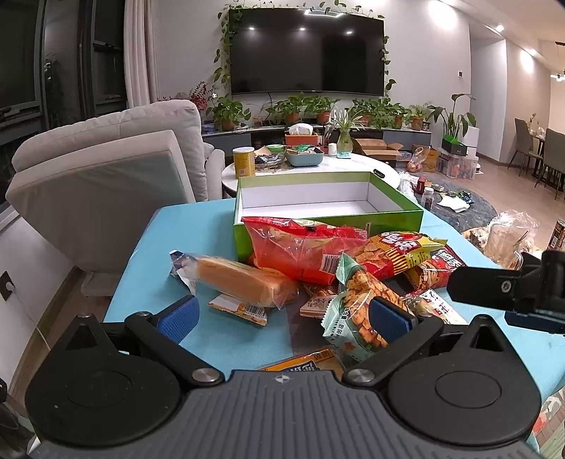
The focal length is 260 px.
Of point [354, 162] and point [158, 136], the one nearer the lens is point [158, 136].
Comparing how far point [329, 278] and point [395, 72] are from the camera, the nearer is point [329, 278].
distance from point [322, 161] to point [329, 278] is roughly 94 centimetres
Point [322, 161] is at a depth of 112 centimetres.
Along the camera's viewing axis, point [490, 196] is 200 centimetres out.
